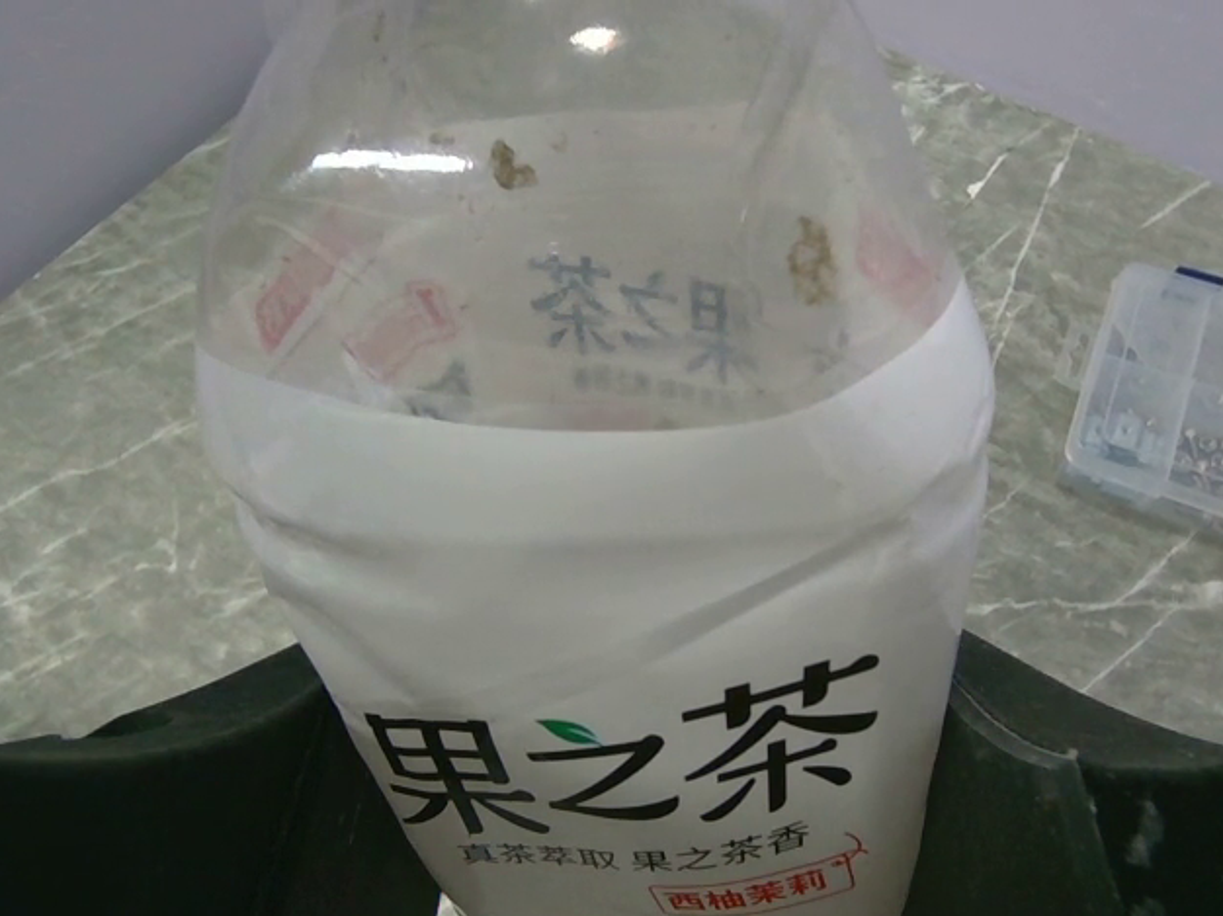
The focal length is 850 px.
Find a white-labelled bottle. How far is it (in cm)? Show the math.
Pixel: (618, 588)
Edges: (217, 468), (987, 468)
Span in pixels = 987 - 217 = 770 px
Real span ~ 6.5 cm
Depth = focal length * real span / span in pixels = 850 * 6.5 / 770 = 7.2 cm
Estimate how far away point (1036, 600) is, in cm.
44.2
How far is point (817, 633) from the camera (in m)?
0.071
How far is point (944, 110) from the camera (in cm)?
60.3
